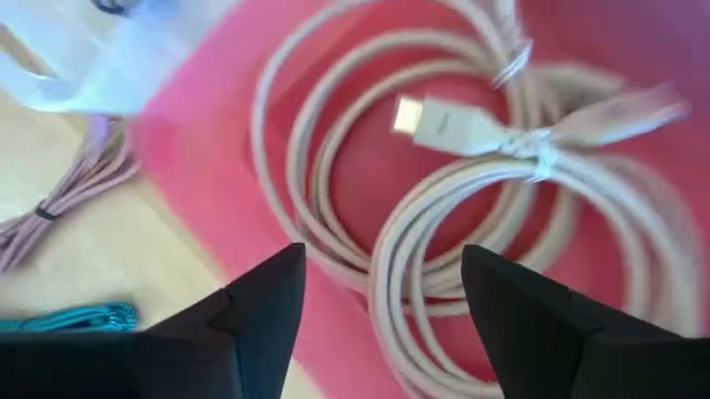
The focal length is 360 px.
- I'm trying to aim at the pink bin at (639, 38) — tell me the sideways and up/down shift.
- 10.4 centimetres right, 6.6 centimetres up
- Along the line the hand is pointing, how far ahead of the fingertips does the pink bin at (639, 38) lie?
- 6.2 centimetres
